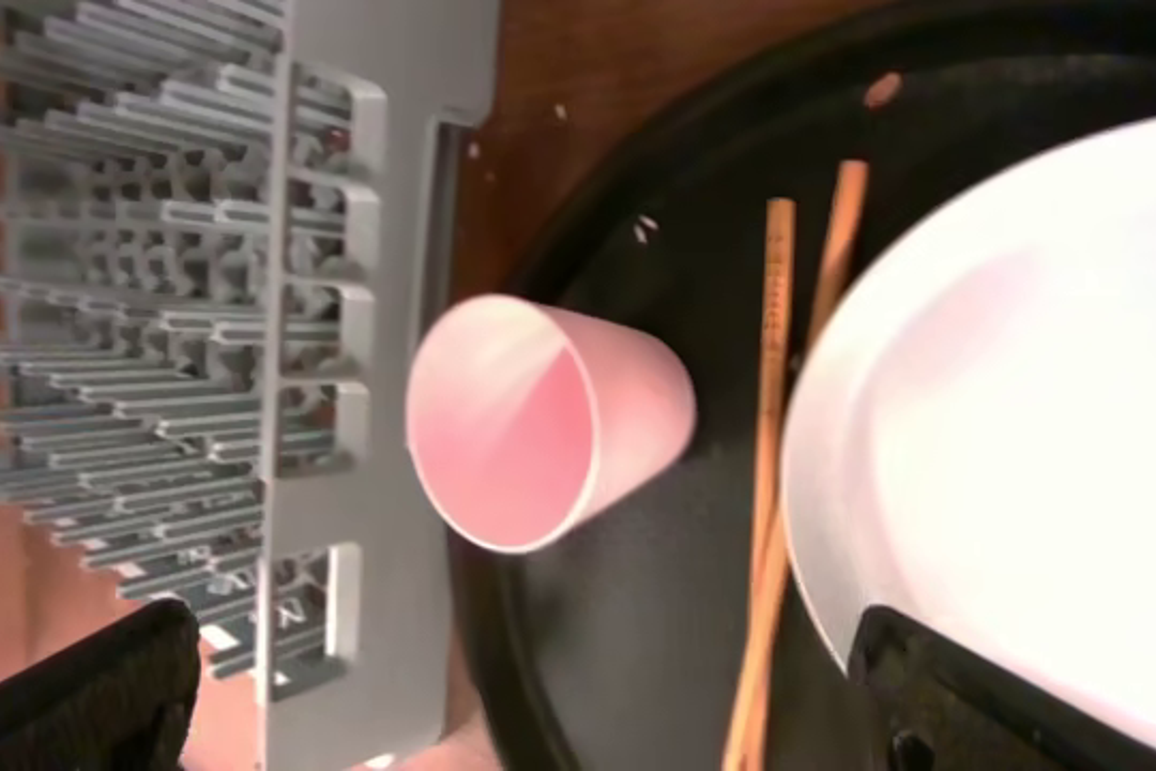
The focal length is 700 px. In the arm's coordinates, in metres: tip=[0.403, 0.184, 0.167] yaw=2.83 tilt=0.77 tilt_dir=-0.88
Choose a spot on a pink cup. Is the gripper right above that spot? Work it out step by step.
Pink cup: pixel (549, 388)
Going straight down, the gripper lands at: (846, 479)
Offset right in the picture ≈ -0.090 m
Offset up in the picture ≈ 0.027 m
Picture right, in the arm's axes = (cos(yaw), sin(yaw)) = (cos(2.83), sin(2.83)) = (-0.952, 0.307)
Picture up, in the arm's axes = (-sin(yaw), cos(yaw)) = (-0.307, -0.952)
Move = offset right * picture right + offset up * picture up = -0.090 * (-0.952, 0.307) + 0.027 * (-0.307, -0.952) = (0.077, -0.053) m
Goal = tip + move = (0.403, 0.184) + (0.077, -0.053) = (0.480, 0.131) m
Length of the move = sqrt(0.077^2 + (-0.053)^2) = 0.093 m
Lined up (within 0.02 m)? 0.093 >= 0.02, so no
